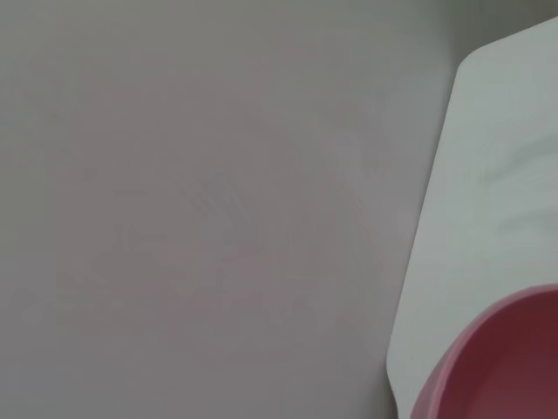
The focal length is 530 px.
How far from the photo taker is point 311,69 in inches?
16.79

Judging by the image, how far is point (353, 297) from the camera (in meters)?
0.411

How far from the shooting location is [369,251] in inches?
17.19

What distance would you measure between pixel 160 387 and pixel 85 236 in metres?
0.089

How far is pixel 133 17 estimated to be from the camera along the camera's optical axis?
1.034 feet

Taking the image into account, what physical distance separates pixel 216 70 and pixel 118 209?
0.123 m

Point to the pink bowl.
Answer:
(498, 366)

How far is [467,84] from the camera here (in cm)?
56.8

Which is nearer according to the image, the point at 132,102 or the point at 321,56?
the point at 132,102

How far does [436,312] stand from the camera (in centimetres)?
41.2

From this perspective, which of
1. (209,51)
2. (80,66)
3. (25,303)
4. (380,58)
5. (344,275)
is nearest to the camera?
(25,303)

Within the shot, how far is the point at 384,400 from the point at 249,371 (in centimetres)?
13.8

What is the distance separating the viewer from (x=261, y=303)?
346 millimetres

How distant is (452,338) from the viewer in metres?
0.389

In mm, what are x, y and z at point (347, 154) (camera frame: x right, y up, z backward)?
(62, 47, -441)

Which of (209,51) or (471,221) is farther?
(471,221)

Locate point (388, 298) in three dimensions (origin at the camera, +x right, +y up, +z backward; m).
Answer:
(0.095, -0.072, -0.441)

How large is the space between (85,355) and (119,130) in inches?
4.74
